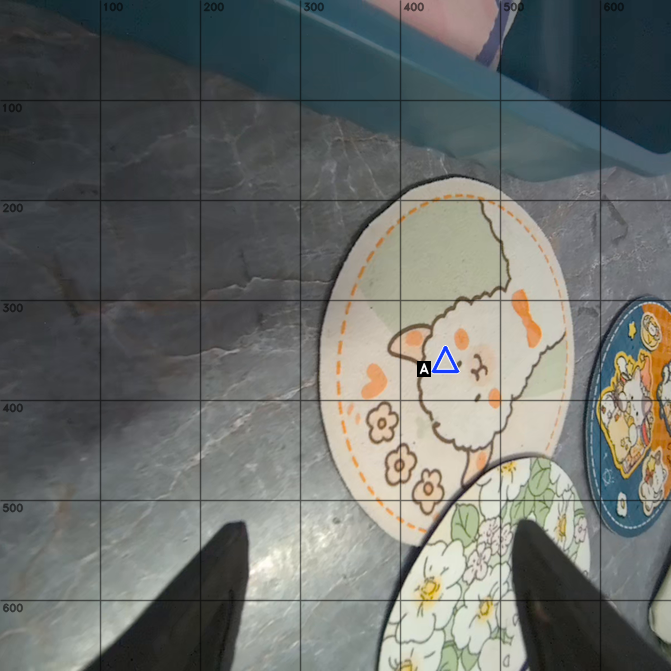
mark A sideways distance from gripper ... 39 mm right
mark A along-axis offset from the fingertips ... 100 mm
